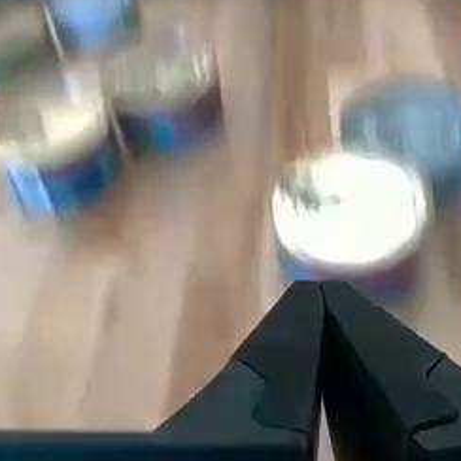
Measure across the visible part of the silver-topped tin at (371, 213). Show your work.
True size: about 7.8 cm
Opposite edges: (273, 213), (429, 213)
Size in the image = 429 - 273 = 156 px
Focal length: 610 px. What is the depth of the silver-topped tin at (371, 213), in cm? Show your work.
Distance from the camera = focal length * true size / size in the image = 610 * 7.8 / 156 = 30.5 cm
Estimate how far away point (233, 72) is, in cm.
49.9
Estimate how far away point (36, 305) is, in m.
0.344
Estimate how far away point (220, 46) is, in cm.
53.3
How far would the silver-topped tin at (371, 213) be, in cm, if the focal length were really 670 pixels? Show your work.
Distance from the camera = focal length * true size / size in the image = 670 * 7.8 / 156 = 33.5 cm
